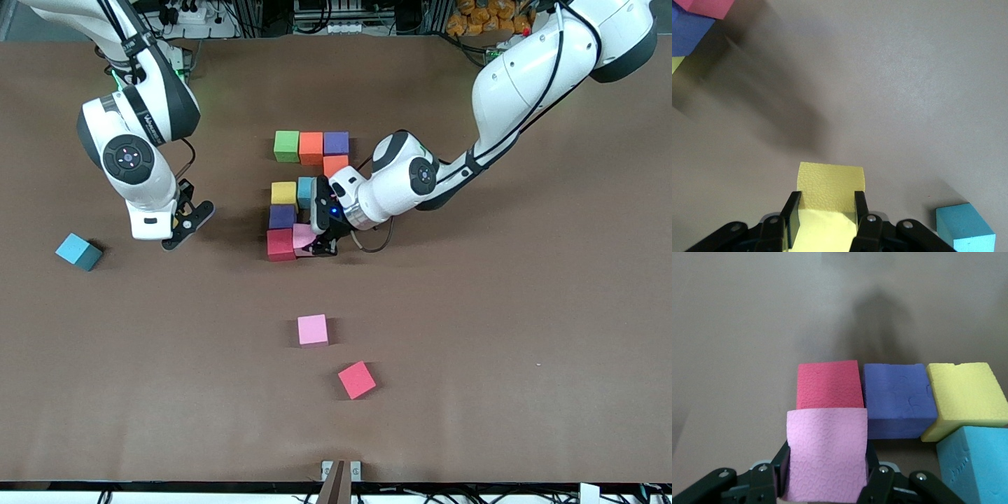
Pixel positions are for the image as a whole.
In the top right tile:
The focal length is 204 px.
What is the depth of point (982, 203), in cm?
34.1
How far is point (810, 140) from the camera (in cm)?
29.6
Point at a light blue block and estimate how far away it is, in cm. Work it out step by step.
Location: (964, 227)
Edges: (936, 227), (989, 227)
Apparent size = 989 − 936 = 53 px
Physical size ≈ 8.0 cm
Distance from the camera = focal length × physical size / apparent size = 204 × 8.0 / 53 = 30.8 cm
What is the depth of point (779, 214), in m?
0.125
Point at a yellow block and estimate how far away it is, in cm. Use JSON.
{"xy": [830, 192], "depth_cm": 15.8}
